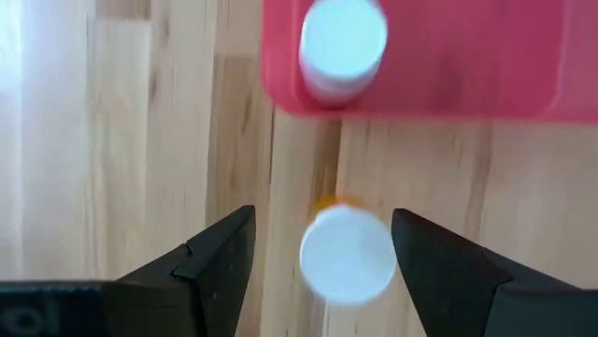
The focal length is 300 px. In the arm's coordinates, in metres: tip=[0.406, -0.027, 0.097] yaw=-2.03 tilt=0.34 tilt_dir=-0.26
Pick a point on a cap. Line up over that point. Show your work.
Cap: at (348, 255)
Going straight down, the gripper lands at: (327, 209)
Gap right in the image ≈ 0.010 m
Gap up in the image ≈ -0.021 m
Image right, in the arm's axes = (cos(yaw), sin(yaw)) = (cos(-2.03), sin(-2.03)) = (-0.443, -0.896)
Image up, in the arm's axes = (-sin(yaw), cos(yaw)) = (0.896, -0.443)
Move = gap right · image right + gap up · image up = 0.010 · (-0.443, -0.896) + (-0.021) · (0.896, -0.443) = (-0.023, 0.000) m
Target = tip + move = (0.406, -0.027) + (-0.023, 0.000) = (0.383, -0.027) m
Length of the move = √((-0.023)² + 0.000²) = 0.023 m
Already lined up (within 0.02 m)? 0.023 ≥ 0.02, so no
